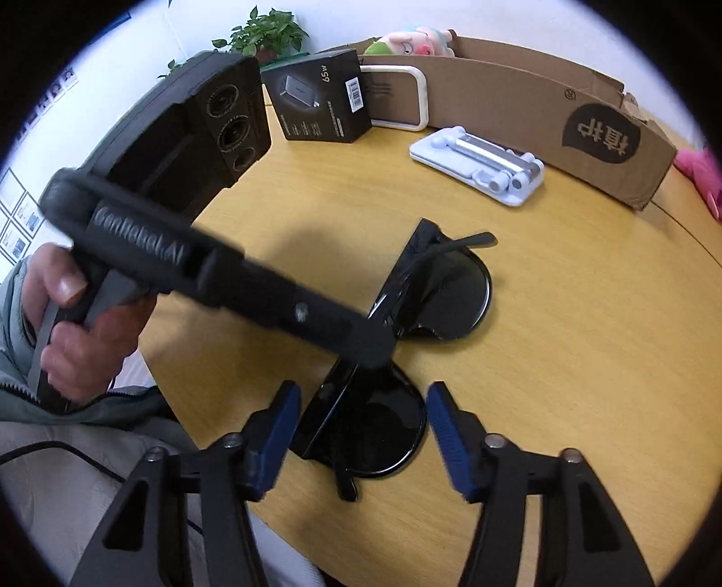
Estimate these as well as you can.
Q1. I want to know how far pixel x=286, y=172 is from the camera. Give it in inches.
A1. 9.0

Q2. Is it pixel x=276, y=150 or pixel x=238, y=476 that's closer to the camera?
A2. pixel x=238, y=476

Q3. Tell me how far it is between pixel x=449, y=214 and pixel x=435, y=202. Give it in inches.
A3. 0.6

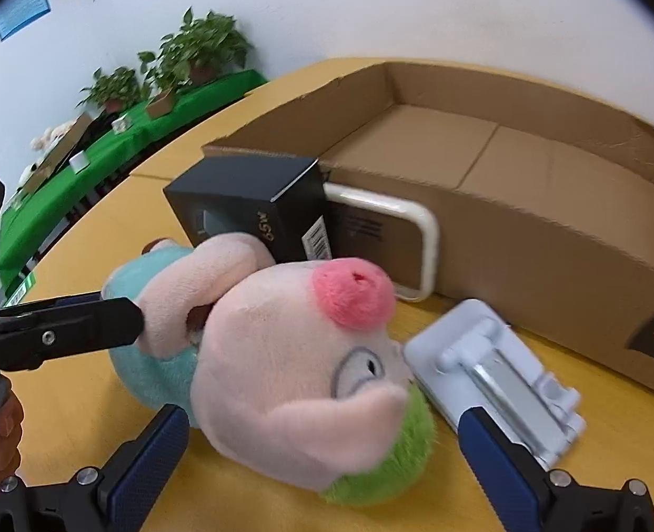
Q4. I want to know how far pixel x=185, y=198 is from the camera. Give it in inches.
A4. 7.1

Q5. Is it pixel x=182, y=85 or pixel x=506, y=213 that's closer to the camera?
A5. pixel x=506, y=213

Q6. Tell me how far it is between pixel x=349, y=518 and pixel x=114, y=331. Give it in inches.
A6. 5.4

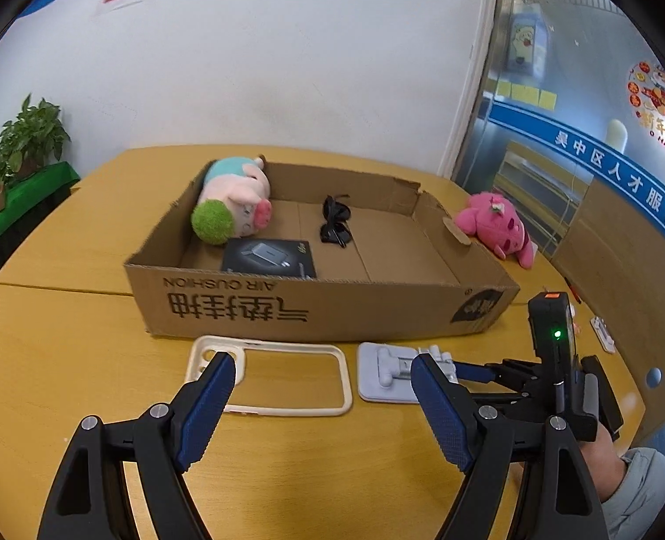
Q7. I want to know how far pixel x=284, y=83 is from the camera. Give it in inches.
A7. 32.4

Q8. Is it pixel x=228, y=433 or pixel x=450, y=149 that's closer to the camera?
A8. pixel x=228, y=433

Q9. Tell me how far it is between pixel x=284, y=83 and pixel x=228, y=433. Give it in inches.
A9. 41.4

